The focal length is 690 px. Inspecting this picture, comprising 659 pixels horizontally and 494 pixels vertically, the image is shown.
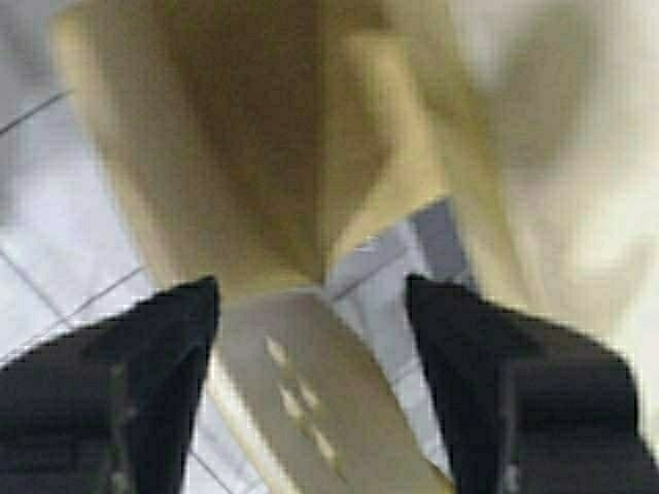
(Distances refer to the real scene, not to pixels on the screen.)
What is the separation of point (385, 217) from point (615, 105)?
33.2 cm

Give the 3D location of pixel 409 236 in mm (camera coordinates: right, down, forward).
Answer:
(141, -57, 1238)

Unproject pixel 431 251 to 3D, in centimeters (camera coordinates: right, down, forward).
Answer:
(18.8, -3.0, 127.8)

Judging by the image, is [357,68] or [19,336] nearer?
[357,68]

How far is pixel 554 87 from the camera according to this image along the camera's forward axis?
34.9cm

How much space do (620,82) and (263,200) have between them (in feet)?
1.097

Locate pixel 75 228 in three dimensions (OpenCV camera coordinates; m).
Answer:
(-0.366, -0.055, 0.975)

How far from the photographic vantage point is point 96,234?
989 millimetres

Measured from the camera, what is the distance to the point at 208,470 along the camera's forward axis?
1271mm

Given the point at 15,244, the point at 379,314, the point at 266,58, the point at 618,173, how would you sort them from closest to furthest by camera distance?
the point at 618,173, the point at 266,58, the point at 15,244, the point at 379,314

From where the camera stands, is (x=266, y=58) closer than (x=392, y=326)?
Yes

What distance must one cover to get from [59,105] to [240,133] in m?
0.437

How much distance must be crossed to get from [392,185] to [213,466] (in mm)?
797

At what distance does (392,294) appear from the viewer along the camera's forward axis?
4.167ft

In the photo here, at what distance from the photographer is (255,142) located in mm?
591

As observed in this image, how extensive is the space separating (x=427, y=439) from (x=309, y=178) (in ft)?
3.305

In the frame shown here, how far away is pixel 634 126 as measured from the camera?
381mm

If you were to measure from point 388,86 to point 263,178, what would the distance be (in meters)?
0.146

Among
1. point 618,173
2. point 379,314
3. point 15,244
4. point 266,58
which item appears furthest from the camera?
point 379,314

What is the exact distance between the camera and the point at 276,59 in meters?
0.577

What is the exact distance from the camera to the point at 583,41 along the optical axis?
33.6 cm

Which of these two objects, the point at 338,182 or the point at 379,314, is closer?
the point at 338,182

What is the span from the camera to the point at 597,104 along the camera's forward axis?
1.197ft
